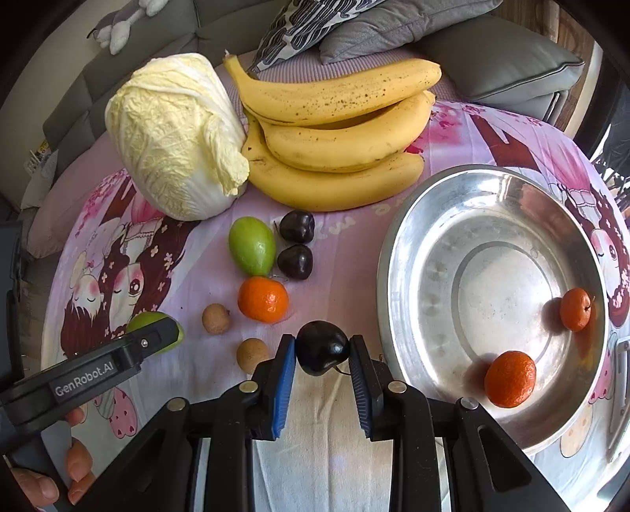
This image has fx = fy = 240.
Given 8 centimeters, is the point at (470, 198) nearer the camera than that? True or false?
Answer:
false
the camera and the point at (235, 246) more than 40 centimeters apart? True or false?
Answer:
false
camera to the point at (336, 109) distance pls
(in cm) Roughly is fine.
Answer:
15
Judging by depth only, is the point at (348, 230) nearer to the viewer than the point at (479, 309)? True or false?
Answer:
false
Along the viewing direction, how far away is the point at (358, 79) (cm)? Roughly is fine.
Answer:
14
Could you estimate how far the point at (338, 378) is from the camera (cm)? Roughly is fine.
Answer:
16
